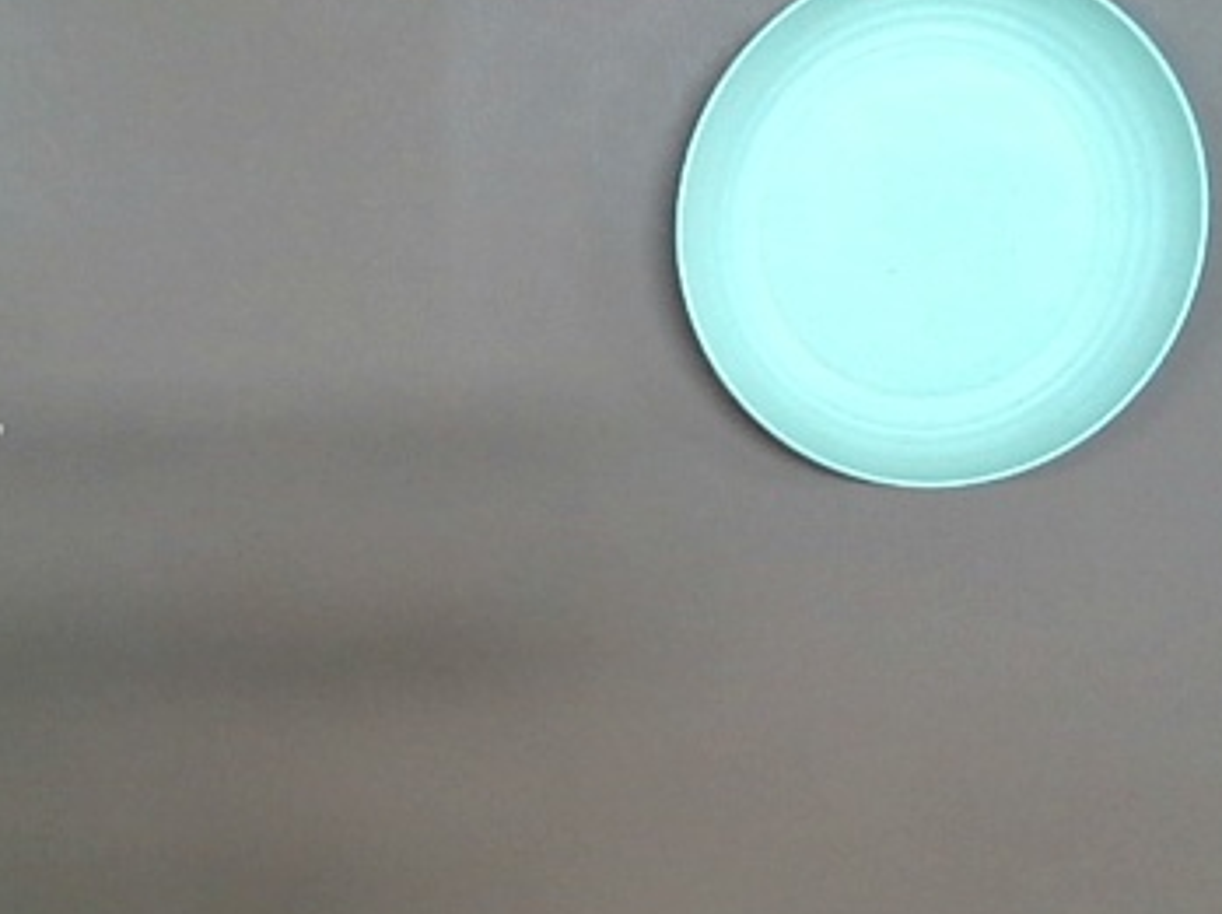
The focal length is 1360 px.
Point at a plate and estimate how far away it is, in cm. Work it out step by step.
Position in the image: (947, 176)
Opposite edges: (677, 218), (1206, 218)
Size in pixels = 1206 - 677 = 529 px
Physical size ≈ 22.5 cm
Depth = focal length * physical size / size in pixels = 1360 * 22.5 / 529 = 57.8 cm
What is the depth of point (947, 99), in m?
0.581
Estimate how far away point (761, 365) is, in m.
0.598
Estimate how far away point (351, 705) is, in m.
0.654
